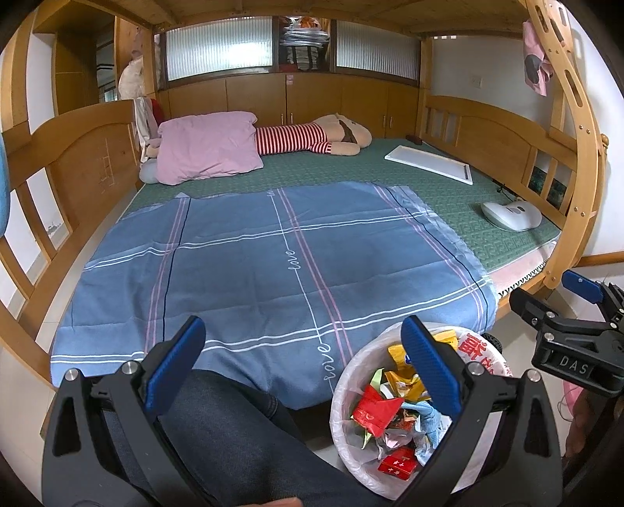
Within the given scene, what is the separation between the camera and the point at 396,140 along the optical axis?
61.10 inches

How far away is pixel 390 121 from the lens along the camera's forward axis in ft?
5.100

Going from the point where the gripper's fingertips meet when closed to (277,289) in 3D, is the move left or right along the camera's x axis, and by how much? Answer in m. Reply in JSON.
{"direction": "left", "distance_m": 0.047}

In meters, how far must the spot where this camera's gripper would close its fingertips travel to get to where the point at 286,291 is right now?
0.332

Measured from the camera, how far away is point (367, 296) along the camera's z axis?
1.463ft

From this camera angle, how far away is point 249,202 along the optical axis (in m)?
0.751

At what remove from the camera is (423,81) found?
52.23 inches

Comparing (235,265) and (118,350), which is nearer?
(118,350)

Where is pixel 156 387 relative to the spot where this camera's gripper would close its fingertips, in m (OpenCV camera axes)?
(-0.049, 0.012, -0.070)

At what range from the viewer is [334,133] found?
46.84 inches

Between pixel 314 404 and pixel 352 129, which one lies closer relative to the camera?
pixel 314 404

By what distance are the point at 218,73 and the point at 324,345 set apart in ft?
5.353

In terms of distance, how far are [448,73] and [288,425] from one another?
204.9 cm

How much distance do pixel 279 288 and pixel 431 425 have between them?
0.389 m

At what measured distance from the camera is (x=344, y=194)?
0.792 m

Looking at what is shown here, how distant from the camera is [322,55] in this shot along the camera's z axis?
1.299 m

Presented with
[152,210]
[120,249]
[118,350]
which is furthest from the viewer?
[152,210]

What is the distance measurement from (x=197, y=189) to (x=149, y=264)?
17.94 inches

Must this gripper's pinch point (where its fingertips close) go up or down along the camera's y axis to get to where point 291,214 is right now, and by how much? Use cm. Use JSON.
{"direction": "up", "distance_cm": 14.2}

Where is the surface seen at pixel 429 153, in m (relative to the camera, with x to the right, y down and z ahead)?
(0.825, -0.630, 1.304)

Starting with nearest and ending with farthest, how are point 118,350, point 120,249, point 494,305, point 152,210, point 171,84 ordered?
point 118,350, point 494,305, point 120,249, point 152,210, point 171,84

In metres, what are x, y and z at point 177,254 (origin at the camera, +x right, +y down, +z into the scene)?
(-0.311, 0.008, 0.545)

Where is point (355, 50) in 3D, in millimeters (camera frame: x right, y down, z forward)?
(374, -1408, 1213)

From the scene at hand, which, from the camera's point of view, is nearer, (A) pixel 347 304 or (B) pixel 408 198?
(A) pixel 347 304

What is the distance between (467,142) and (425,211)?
993 millimetres

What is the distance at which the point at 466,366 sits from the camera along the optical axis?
0.065m

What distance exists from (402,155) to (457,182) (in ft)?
1.249
